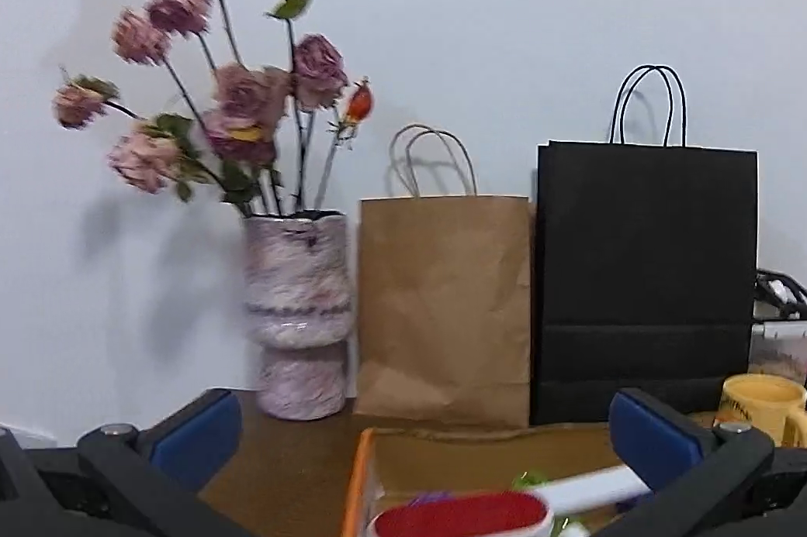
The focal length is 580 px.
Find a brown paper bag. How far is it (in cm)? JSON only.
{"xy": [440, 263], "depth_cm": 67.6}
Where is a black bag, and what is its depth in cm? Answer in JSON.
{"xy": [647, 235], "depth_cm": 60.2}
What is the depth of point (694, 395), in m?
0.605
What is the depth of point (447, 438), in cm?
47.6
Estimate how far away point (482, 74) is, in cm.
70.5
